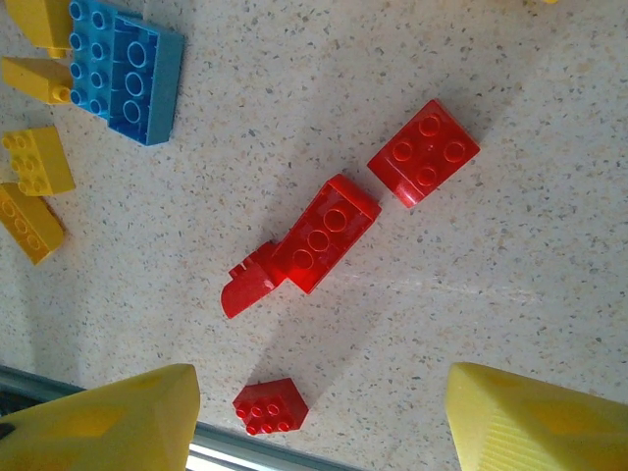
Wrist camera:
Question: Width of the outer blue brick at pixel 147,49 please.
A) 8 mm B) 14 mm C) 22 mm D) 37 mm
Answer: D) 37 mm

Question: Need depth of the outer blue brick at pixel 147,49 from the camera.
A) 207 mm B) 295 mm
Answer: A) 207 mm

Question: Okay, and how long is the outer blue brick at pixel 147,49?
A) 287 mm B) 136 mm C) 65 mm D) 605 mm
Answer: C) 65 mm

